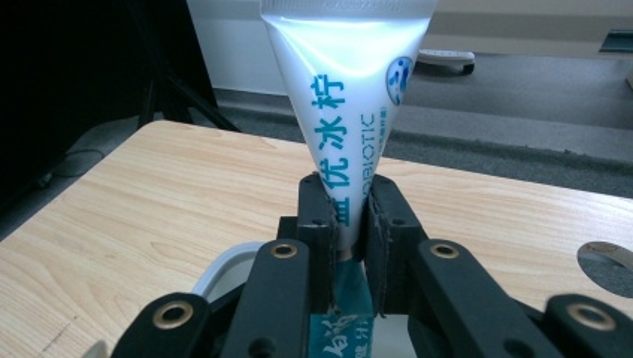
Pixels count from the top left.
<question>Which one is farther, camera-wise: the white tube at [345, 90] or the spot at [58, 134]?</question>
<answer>The spot at [58, 134] is farther.</answer>
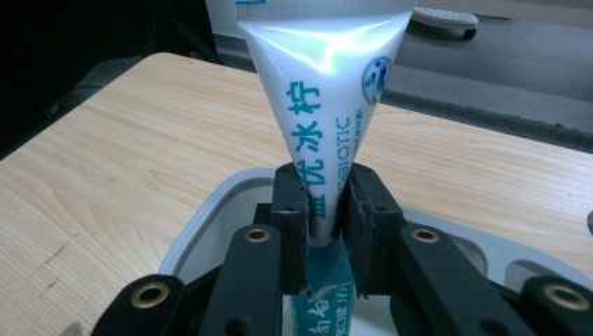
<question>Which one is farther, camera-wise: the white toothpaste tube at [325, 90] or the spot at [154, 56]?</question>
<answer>The spot at [154, 56] is farther.</answer>
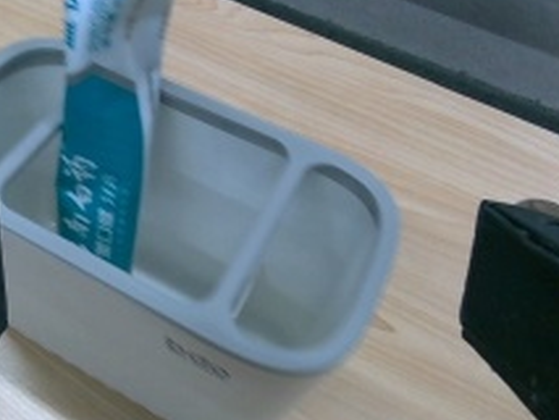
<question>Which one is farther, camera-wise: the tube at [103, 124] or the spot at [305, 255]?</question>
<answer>The spot at [305, 255] is farther.</answer>
